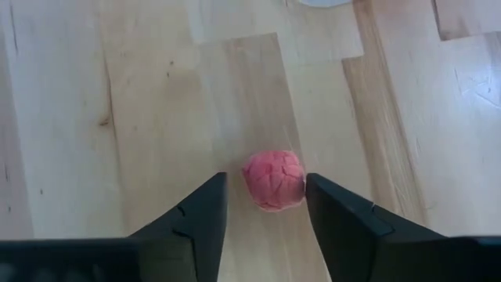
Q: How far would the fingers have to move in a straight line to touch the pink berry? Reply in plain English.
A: The fingertips are 4 mm from the pink berry.
